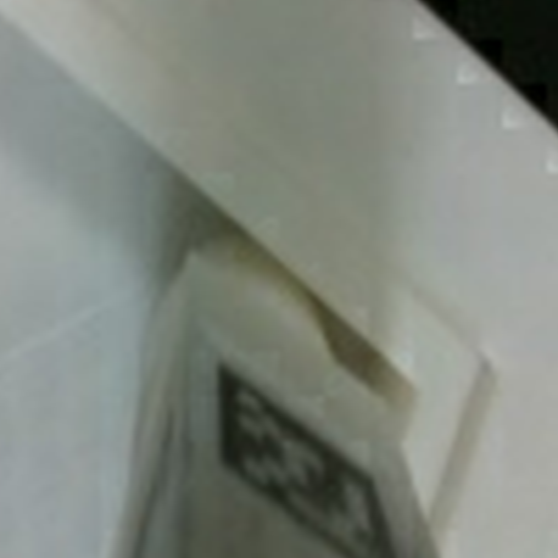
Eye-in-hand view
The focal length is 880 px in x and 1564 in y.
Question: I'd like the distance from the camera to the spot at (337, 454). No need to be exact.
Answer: 10 centimeters.

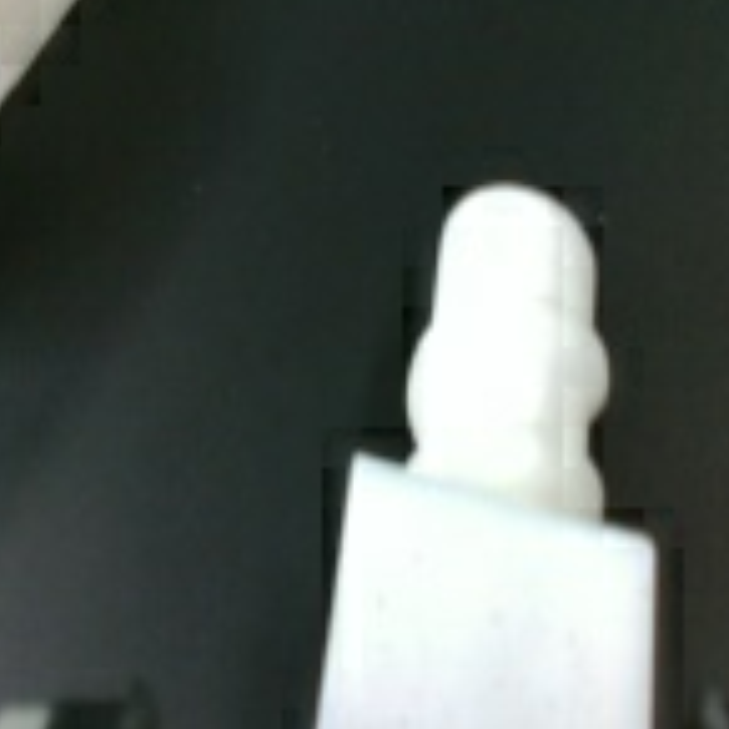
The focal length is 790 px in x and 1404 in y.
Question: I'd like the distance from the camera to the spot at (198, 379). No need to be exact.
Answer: 12 centimeters.

